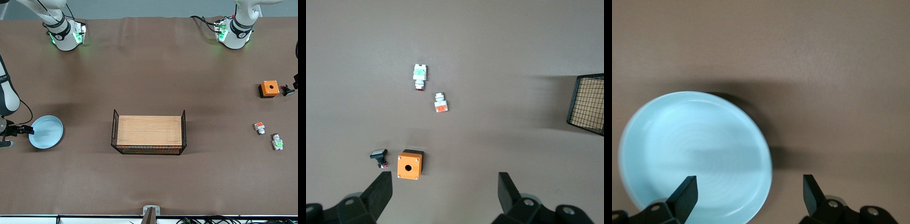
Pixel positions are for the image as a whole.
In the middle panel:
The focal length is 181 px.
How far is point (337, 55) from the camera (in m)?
0.601
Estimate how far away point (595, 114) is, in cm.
56.1
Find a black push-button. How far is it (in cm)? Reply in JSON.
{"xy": [378, 156], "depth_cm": 61.7}
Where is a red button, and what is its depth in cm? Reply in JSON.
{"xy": [420, 76], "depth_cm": 57.2}
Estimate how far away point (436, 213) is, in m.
0.674
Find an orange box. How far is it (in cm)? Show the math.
Location: (409, 164)
Opposite edges: (398, 163), (422, 166)
Size in the image = √((422 − 398)² + (166 − 163)²) = 24 px
True size ≈ 8.0 cm
Depth = focal length × true size / size in the image = 181 × 8.0 / 24 = 60.3 cm
